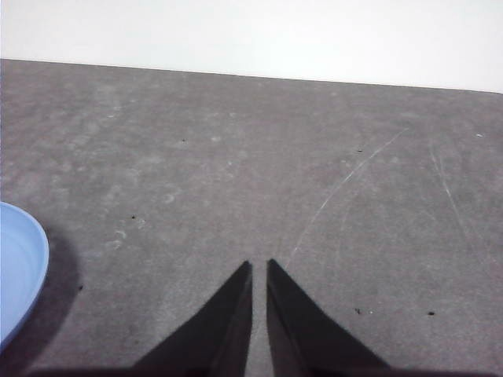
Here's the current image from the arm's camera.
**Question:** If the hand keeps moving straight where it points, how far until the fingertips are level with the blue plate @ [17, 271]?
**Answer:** Approximately 10.9 centimetres.

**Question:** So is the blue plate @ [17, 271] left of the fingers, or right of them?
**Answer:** The answer is left.

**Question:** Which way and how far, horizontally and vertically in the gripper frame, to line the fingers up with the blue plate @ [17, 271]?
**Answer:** It's 17.0 centimetres left and 7.4 centimetres down in the gripper's frame.

